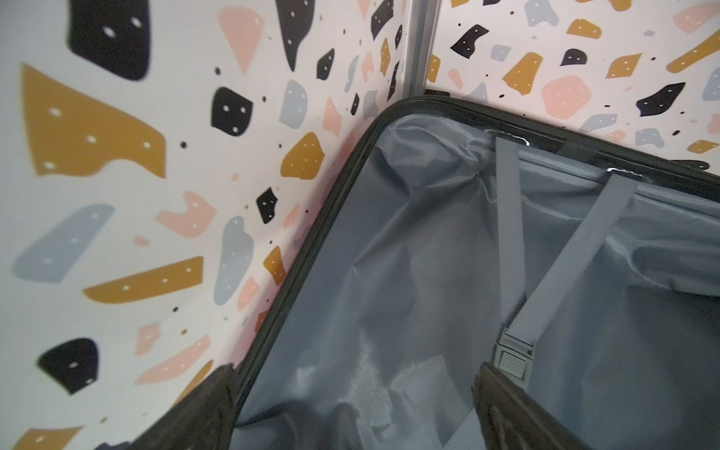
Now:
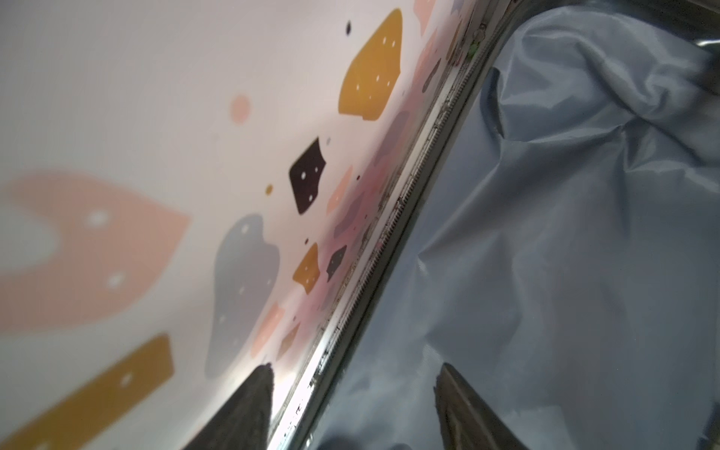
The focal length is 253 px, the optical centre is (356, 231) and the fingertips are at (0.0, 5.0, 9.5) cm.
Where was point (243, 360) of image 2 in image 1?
[232, 307]
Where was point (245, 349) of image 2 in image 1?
[234, 298]
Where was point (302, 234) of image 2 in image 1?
[267, 236]
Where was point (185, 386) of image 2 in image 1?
[206, 298]
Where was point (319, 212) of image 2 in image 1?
[278, 226]
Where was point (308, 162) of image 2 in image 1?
[266, 198]
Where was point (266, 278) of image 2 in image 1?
[246, 255]
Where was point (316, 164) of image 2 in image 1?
[271, 199]
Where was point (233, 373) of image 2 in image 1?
[227, 312]
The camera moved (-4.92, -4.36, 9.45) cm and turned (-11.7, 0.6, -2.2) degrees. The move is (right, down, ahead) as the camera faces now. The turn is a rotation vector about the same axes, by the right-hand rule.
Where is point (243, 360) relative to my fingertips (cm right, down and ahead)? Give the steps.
Same point in image 1: (232, 307)
Lens distortion: small
With the camera's turn undone = (232, 307) rotated by (11.7, -0.6, 2.2) degrees = (232, 249)
Disparity in y = 249 − 360 = -111 px
Pixels from centre = 249 − 231 = 18 px
Depth = (focal length × move down − pixels from centre × move ahead) ÷ disparity = (253 × (-4.36) − 18 × 9.45) ÷ (-111) = (-1103.08 − 170.1) ÷ (-111) = -1273.18 ÷ (-111) = 11.5 cm
Right of the camera ≈ -5.1 cm
Down from the camera ≈ 5.4 cm
From the fingertips = (right, down, depth) − fingertips = (-5.1, 5.4, 11.5) − (0.0, 5.0, 9.5) = (-5.1, 0.4, 2.0) cm
Between the fingers? no
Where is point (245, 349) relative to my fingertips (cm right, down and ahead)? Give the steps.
Same point in image 1: (234, 298)
Lens distortion: small
With the camera's turn undone = (234, 298) rotated by (11.7, -0.6, 2.2) degrees = (233, 240)
Disparity in y = 240 − 349 = -109 px
Pixels from centre = 240 − 231 = 9 px
Depth = (focal length × move down − pixels from centre × move ahead) ÷ disparity = (253 × (-4.36) − 9 × 9.45) ÷ (-109) = (-1103.08 − 85.05) ÷ (-109) = -1188.13 ÷ (-109) = 10.9 cm
Right of the camera ≈ -4.7 cm
Down from the camera ≈ 4.7 cm
From the fingertips = (right, down, depth) − fingertips = (-4.7, 4.7, 10.9) − (0.0, 5.0, 9.5) = (-4.7, -0.3, 1.4) cm
Between the fingers? maybe
